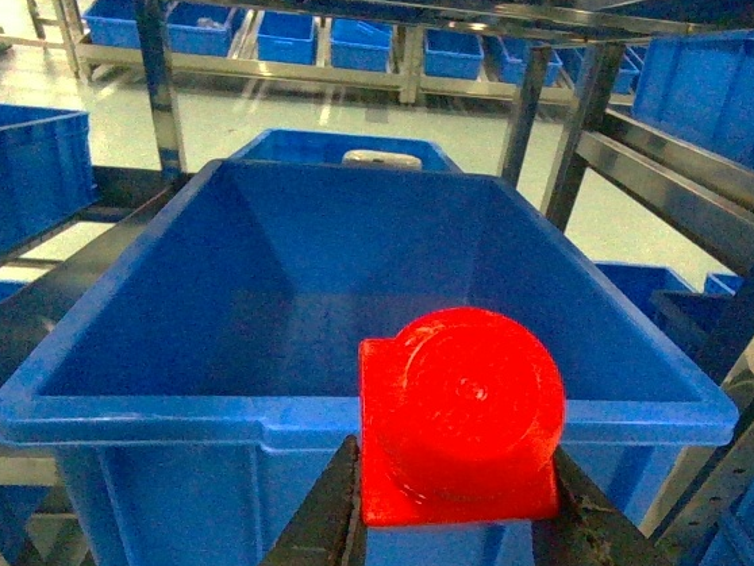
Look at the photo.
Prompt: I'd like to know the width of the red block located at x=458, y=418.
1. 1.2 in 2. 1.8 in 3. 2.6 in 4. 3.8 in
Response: 1. 1.2 in

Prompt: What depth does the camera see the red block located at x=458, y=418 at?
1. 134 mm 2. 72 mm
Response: 2. 72 mm

